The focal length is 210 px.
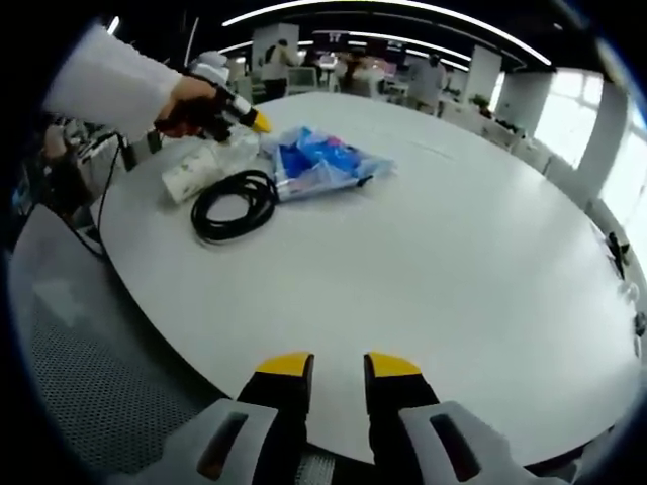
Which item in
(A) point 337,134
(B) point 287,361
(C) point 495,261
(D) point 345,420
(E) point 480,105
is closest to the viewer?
(B) point 287,361

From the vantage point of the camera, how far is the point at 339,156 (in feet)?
0.928

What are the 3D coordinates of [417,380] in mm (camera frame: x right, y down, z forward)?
(35, 54, 74)

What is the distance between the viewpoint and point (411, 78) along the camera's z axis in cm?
185.7

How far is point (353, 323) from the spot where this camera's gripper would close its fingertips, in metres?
0.037

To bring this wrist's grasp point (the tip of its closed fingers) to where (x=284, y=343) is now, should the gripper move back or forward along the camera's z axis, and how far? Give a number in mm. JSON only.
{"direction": "forward", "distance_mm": 22}

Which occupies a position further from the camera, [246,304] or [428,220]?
[428,220]

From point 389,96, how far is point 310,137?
288.4 cm

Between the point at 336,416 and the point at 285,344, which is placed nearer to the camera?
the point at 336,416

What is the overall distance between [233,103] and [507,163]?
87.7 cm

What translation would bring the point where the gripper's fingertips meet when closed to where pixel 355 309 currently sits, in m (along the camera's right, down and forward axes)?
(0.006, -0.008, 0.045)

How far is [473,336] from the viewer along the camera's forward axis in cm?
15.8

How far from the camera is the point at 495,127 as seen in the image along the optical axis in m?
2.033

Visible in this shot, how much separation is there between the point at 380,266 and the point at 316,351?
0.330 ft

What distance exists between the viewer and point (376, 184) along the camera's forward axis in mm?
300

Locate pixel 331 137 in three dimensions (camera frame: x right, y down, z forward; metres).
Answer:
(-0.006, -0.189, 0.317)

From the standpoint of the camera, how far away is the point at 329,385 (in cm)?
13.1

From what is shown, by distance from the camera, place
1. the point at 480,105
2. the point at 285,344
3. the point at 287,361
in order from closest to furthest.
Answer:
the point at 287,361 → the point at 285,344 → the point at 480,105

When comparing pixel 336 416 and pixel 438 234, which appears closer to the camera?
pixel 336 416

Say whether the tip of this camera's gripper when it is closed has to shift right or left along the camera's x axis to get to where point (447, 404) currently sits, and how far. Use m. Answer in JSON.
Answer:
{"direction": "right", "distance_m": 0.028}

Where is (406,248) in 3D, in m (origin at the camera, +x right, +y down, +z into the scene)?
(0.078, -0.005, 0.222)

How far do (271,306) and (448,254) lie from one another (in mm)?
196

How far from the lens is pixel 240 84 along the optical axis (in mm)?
2665

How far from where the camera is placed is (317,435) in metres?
0.105

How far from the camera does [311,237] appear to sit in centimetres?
22.0

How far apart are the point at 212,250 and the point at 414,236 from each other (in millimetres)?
224

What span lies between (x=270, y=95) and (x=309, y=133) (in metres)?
3.293
